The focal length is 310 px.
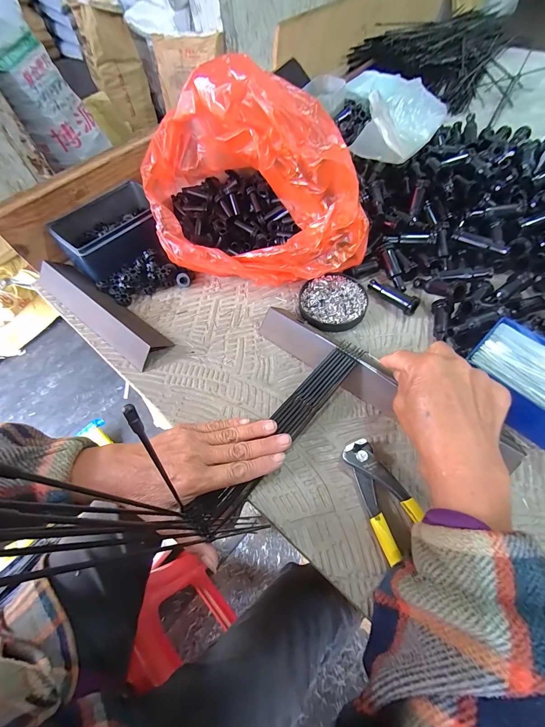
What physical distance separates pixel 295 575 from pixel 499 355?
0.388m

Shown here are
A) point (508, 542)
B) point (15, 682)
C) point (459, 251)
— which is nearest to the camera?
point (508, 542)

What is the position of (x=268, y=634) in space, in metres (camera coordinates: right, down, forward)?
(-0.005, 0.333, 0.384)

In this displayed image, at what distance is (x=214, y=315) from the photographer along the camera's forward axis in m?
0.403

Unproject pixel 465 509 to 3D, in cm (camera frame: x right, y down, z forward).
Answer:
(12.0, 9.0, 19.4)

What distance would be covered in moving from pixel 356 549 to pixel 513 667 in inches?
4.54

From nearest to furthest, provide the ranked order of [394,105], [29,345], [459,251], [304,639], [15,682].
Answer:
[15,682] < [304,639] < [459,251] < [394,105] < [29,345]

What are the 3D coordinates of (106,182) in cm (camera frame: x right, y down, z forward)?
(-24.8, -27.0, 46.7)

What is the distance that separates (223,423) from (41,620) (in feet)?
1.196

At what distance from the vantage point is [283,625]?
0.387 metres

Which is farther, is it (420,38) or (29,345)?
(29,345)

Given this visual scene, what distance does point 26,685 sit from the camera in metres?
0.239

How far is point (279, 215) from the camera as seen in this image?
44.4 centimetres

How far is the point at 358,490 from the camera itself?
0.282m

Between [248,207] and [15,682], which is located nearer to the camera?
[15,682]

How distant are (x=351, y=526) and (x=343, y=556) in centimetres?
2.3

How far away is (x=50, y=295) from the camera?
1.458 feet

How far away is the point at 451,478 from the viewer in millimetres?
202

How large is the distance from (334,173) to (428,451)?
29.0 centimetres

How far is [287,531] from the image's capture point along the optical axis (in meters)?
0.268

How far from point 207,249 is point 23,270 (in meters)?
1.464

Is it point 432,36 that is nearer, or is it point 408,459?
point 408,459

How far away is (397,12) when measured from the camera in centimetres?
75.9
